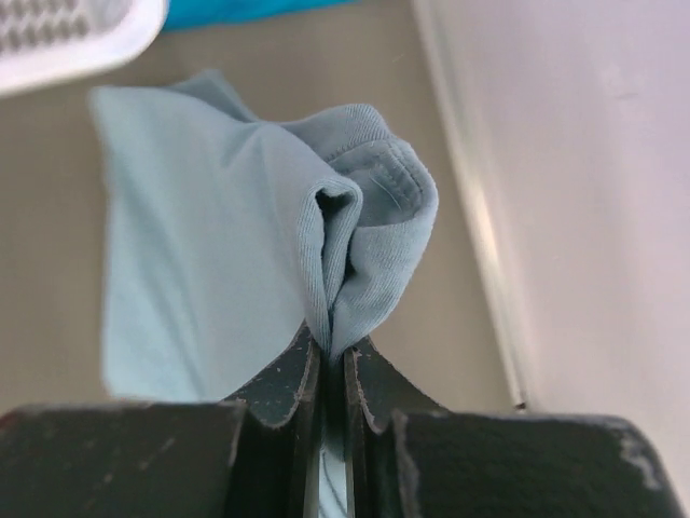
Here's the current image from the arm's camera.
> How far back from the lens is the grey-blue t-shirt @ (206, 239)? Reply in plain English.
Somewhere near 27.4 cm.
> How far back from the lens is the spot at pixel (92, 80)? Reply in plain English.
Somewhere near 27.8 cm.
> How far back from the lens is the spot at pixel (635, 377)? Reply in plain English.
Somewhere near 34.9 cm.
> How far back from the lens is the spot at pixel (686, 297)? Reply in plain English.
Somewhere near 28.6 cm.
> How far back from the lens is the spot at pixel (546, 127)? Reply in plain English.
Somewhere near 33.2 cm.
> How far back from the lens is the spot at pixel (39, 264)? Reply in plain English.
Somewhere near 28.3 cm.
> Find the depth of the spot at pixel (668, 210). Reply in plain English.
Depth: 27.3 cm.
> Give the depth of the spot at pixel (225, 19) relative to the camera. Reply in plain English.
Roughly 29.8 cm from the viewpoint.
